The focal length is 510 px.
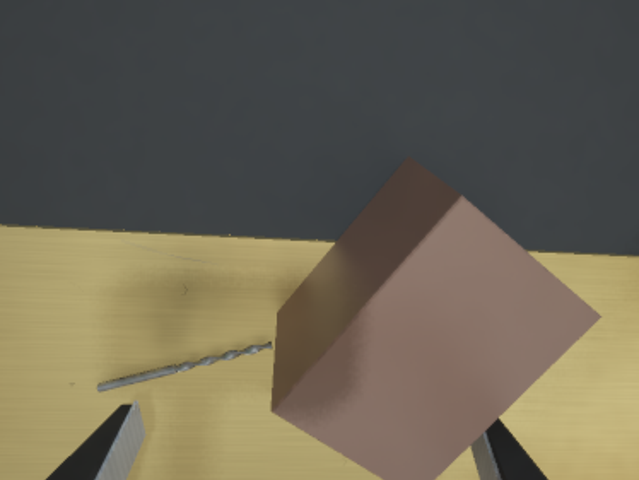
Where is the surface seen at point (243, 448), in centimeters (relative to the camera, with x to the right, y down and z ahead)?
(-2.7, 7.4, 18.2)

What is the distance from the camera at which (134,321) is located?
165mm

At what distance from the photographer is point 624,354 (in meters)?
0.18

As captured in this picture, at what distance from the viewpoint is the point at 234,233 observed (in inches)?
6.28

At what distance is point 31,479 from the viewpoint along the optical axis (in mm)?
181

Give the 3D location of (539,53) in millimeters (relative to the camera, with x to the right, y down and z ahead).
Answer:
(64, -54, 147)

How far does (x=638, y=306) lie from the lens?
17.2 cm

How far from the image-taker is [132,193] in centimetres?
15.4

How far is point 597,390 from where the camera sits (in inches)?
7.15

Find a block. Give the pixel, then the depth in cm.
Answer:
[417,332], 11.1 cm

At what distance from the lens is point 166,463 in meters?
0.18
